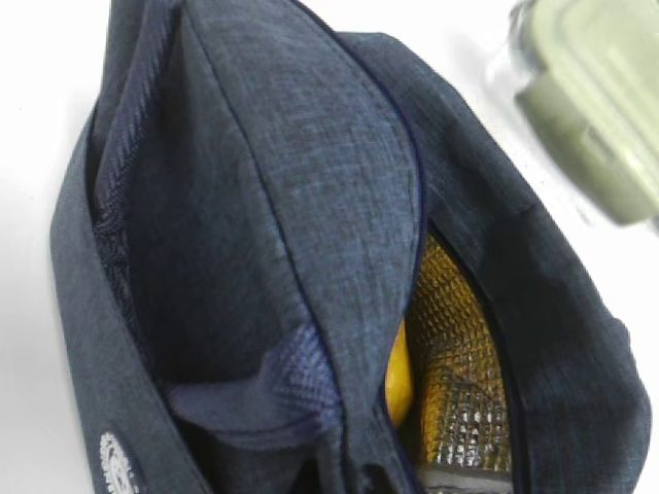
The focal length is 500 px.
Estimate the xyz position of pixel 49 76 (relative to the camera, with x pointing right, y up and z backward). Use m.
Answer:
(-0.188, 0.105, -0.340)

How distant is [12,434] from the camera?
0.879 feet

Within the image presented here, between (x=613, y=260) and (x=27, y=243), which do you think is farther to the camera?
(x=613, y=260)

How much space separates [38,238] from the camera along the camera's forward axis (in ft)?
0.998

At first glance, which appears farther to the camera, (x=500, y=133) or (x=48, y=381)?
(x=500, y=133)

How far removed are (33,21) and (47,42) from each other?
2.0 cm

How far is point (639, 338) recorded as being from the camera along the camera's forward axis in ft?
1.334

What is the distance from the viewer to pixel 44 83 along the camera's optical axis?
13.29 inches

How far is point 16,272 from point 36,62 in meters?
0.146

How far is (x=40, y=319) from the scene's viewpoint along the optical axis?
0.289 metres

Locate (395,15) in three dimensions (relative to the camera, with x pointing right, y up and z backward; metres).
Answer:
(0.054, 0.186, -0.433)

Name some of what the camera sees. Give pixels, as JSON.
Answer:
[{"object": "yellow pear", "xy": [399, 382]}]

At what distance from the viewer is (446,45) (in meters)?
0.445

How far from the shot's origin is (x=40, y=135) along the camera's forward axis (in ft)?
1.069

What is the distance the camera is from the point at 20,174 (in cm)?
31.4

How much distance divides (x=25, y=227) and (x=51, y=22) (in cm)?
15.2
